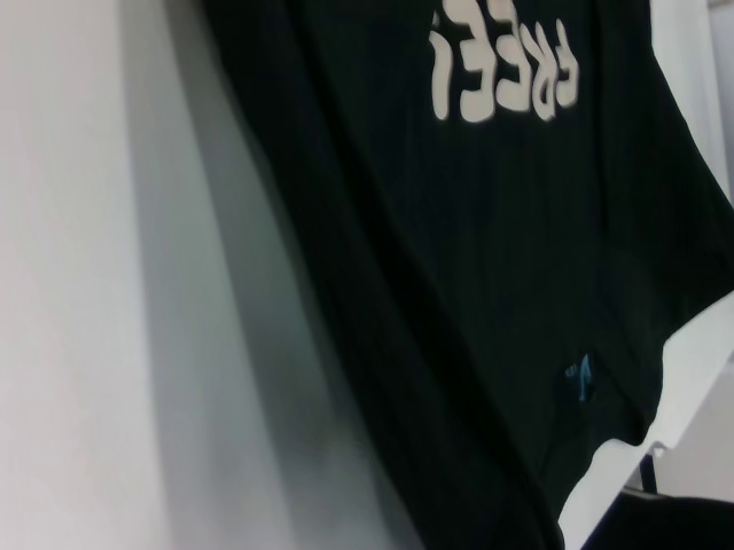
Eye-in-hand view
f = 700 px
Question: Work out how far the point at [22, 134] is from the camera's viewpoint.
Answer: It's roughly 14 centimetres from the lens.

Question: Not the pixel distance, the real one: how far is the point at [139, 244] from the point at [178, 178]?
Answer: They're about 2 centimetres apart.

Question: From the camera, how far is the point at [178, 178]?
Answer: I'd estimate 17 centimetres.

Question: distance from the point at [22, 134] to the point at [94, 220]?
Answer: I'd say 2 centimetres.

